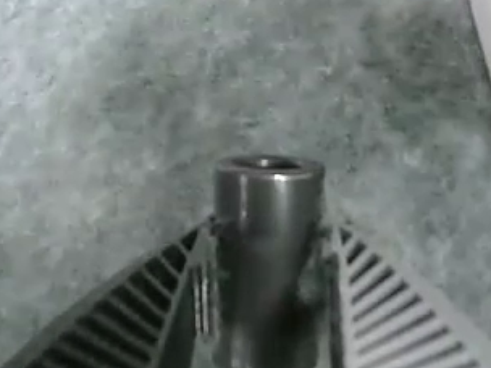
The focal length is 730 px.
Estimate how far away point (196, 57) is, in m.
0.215
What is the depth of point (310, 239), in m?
0.129
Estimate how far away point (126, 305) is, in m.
0.115
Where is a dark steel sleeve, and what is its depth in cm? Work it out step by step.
Pixel: (268, 197)
Opposite edges: (215, 266), (305, 269)
Apparent size = sqrt((305 - 215)**2 + (269 - 266)**2) = 90 px
Physical size ~ 1.6 cm
Distance = focal length * physical size / apparent size = 730 * 1.6 / 90 = 13.0 cm
